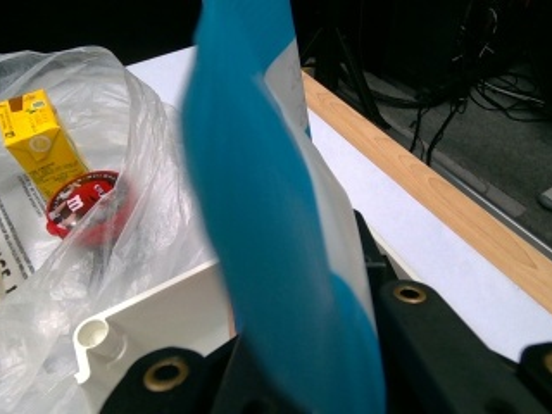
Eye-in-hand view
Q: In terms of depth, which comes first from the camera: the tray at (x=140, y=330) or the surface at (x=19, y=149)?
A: tray at (x=140, y=330)
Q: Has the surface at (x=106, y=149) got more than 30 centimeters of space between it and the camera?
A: yes
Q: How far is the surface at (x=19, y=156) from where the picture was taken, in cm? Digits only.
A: 29.7
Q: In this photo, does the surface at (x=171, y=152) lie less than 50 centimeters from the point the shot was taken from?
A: yes
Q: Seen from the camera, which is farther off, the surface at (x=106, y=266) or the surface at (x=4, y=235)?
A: surface at (x=4, y=235)
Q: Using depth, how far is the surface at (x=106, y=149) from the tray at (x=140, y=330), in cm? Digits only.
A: 25.6
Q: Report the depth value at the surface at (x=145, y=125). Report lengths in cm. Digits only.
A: 28.4
